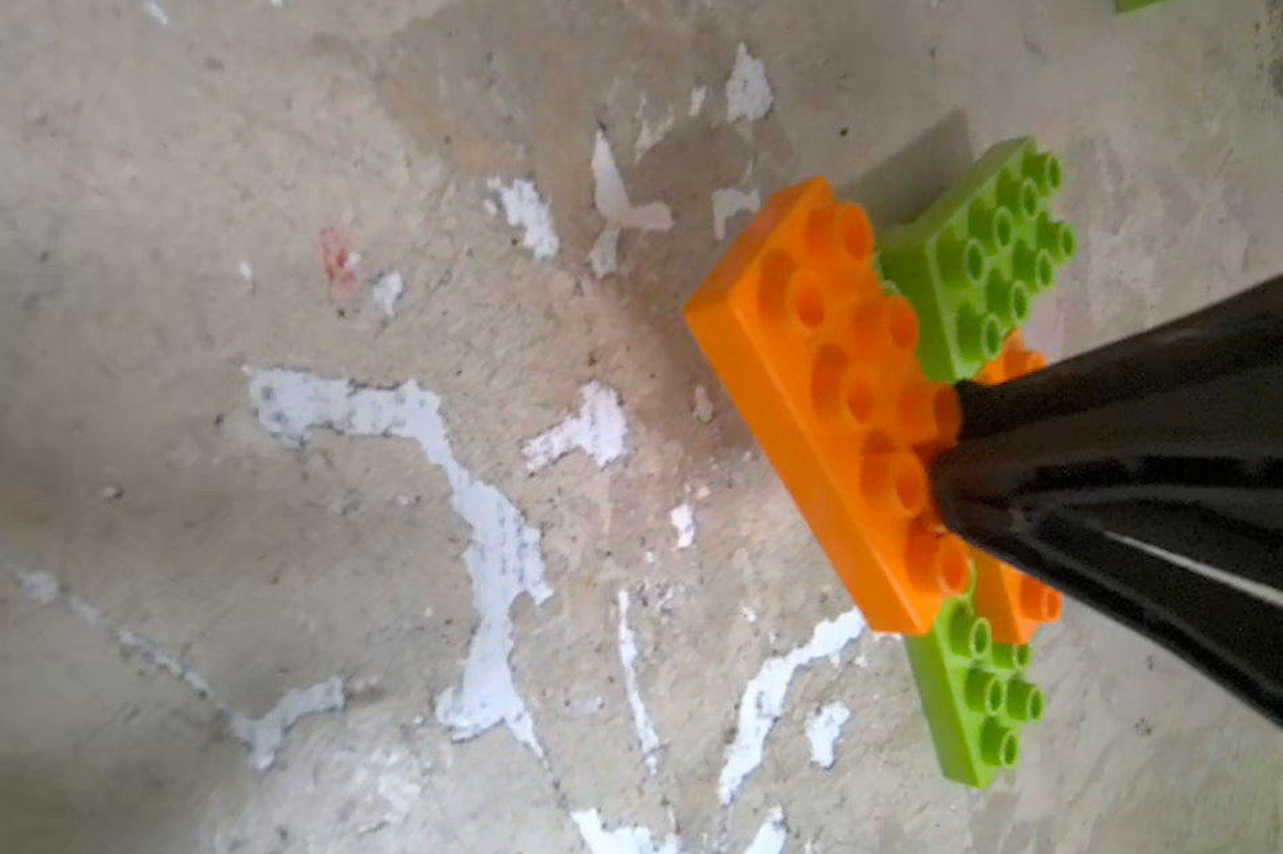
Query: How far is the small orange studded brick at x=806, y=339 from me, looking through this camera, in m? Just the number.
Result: 0.131
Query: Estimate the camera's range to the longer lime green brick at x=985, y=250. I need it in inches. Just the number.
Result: 7.4
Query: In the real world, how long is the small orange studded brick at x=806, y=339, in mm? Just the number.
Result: 65
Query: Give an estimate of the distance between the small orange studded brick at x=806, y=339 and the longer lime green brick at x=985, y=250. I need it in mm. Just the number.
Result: 82
